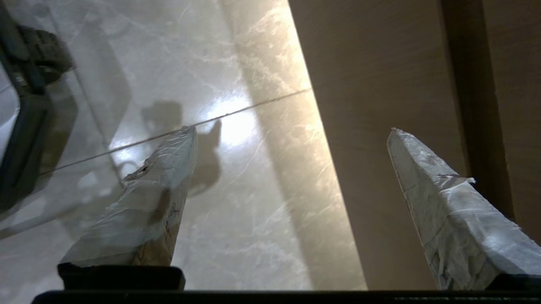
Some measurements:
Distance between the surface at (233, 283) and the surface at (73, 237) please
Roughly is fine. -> Looks like 39 cm.
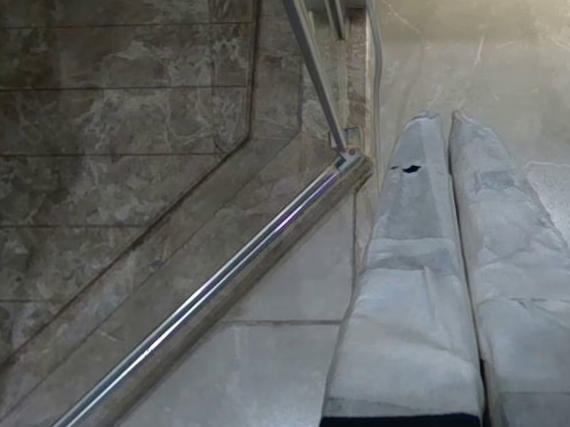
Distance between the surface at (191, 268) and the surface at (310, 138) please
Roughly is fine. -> Looks like 14 cm.
